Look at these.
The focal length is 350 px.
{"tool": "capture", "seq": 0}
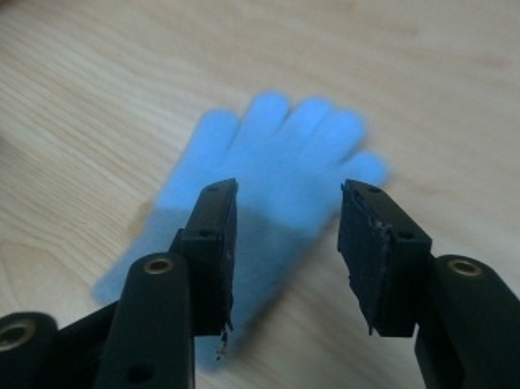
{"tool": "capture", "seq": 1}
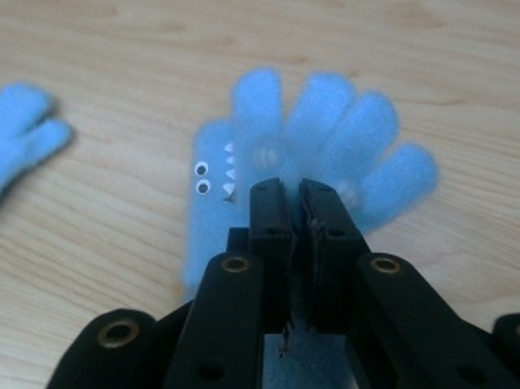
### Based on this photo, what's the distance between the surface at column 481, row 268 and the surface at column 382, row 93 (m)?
It's about 0.111 m.

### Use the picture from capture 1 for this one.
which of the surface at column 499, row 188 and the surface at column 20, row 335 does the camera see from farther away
The surface at column 499, row 188, by depth.

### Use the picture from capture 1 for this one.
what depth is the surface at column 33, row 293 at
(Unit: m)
Close to 0.162 m.

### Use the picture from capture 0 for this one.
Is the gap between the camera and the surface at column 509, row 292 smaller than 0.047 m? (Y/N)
N

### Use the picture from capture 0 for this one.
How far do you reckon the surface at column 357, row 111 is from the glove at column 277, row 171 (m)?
The distance is about 0.058 m.

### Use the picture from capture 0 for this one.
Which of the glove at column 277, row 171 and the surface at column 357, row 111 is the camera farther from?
The surface at column 357, row 111.

